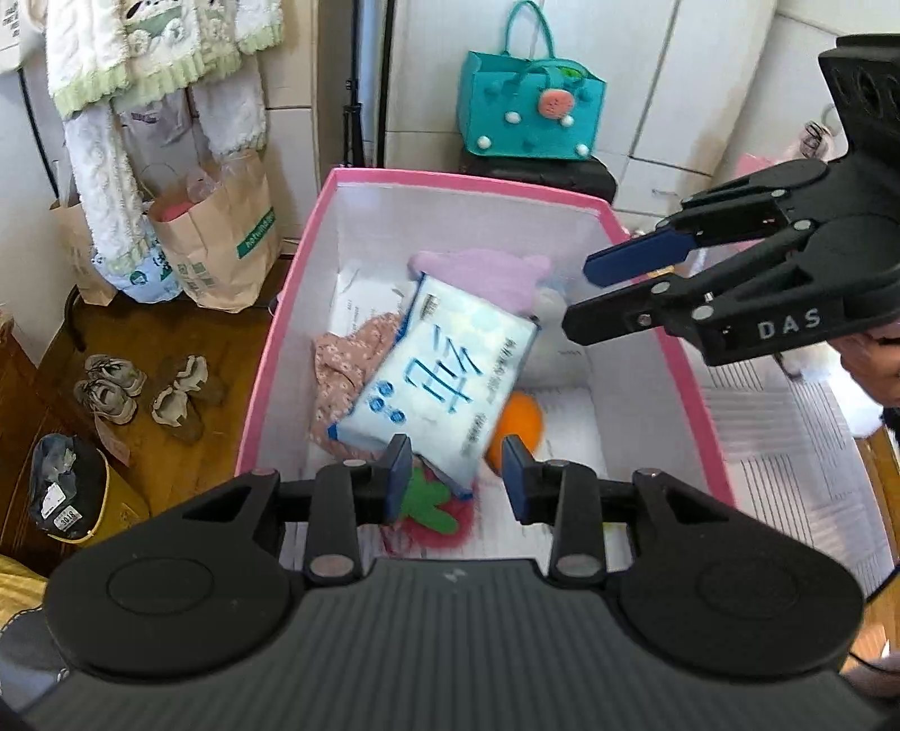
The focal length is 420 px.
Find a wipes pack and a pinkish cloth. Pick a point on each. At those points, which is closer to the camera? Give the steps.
Wipes pack: pixel (442, 387), depth ≈ 22.1 cm
Pinkish cloth: pixel (501, 278), depth ≈ 28.6 cm
Comparison: 22.1 < 28.6
Answer: wipes pack
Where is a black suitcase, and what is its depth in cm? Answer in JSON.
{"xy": [579, 176], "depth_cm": 82.2}
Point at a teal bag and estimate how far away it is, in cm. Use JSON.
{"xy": [517, 107], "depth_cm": 70.8}
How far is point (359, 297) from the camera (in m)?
0.323
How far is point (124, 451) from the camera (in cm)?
76.6
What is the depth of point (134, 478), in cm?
76.0
